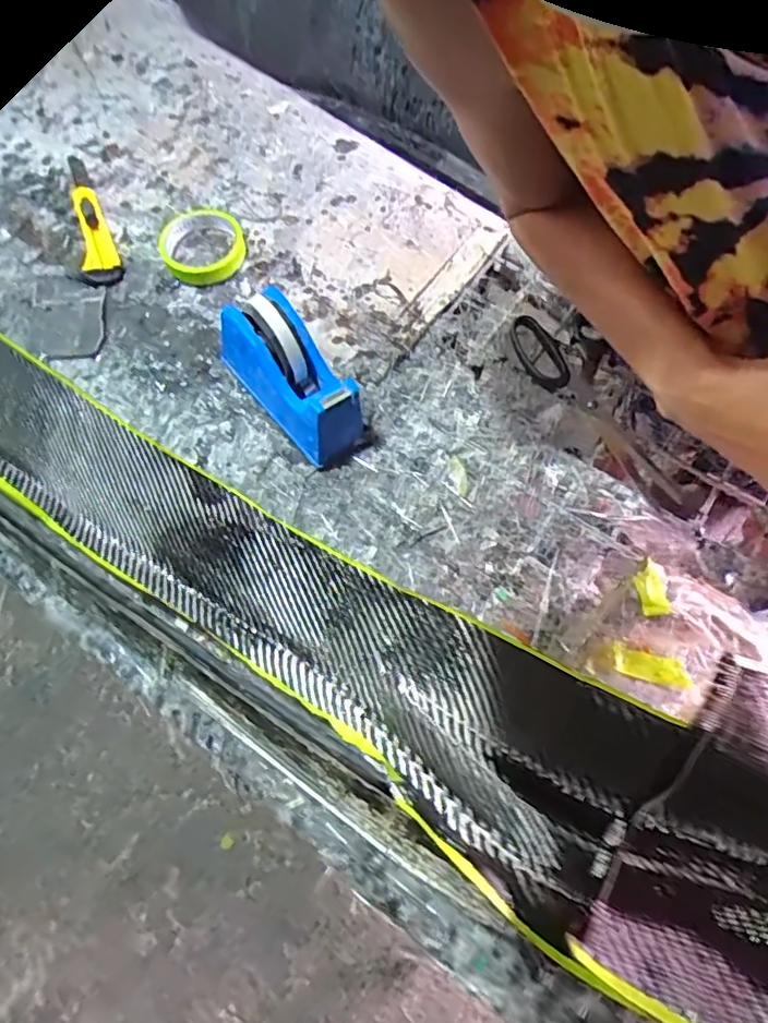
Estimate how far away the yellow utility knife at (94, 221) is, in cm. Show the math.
Edge pixels: (76, 156), (94, 284)
Physical size parallel to the image plane ≈ 14.4 cm
Size in pixels = √((94 - 76)² + (284 - 156)²) = 129 px
Focal length ≈ 610 px
Depth = focal length × physical size / size in pixels = 610 × 14.4 / 129 = 68.1 cm
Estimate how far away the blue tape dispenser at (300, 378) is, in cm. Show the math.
Edge pixels: (230, 304), (352, 453)
Physical size parallel to the image plane ≈ 17.8 cm
Size in pixels = √((352 - 230)² + (453 - 304)²) = 193 px
Depth = focal length × physical size / size in pixels = 610 × 17.8 / 193 = 56.3 cm
